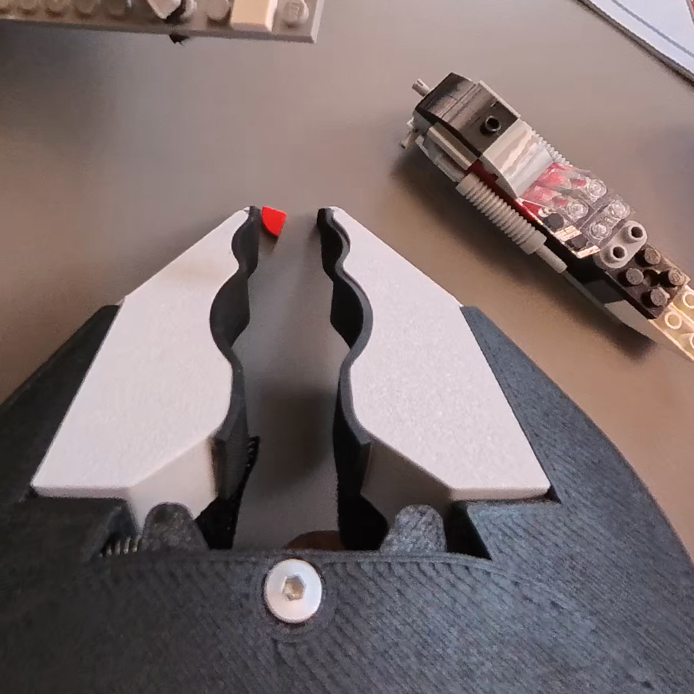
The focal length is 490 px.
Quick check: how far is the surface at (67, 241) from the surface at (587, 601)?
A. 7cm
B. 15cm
B. 15cm

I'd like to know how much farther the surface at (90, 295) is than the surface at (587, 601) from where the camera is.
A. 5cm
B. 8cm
B. 8cm

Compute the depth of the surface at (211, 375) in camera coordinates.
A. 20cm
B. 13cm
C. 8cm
C. 8cm

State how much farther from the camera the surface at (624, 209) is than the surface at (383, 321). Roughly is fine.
4cm.

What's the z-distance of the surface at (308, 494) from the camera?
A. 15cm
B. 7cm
A. 15cm

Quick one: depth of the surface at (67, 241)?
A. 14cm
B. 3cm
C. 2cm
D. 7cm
A. 14cm

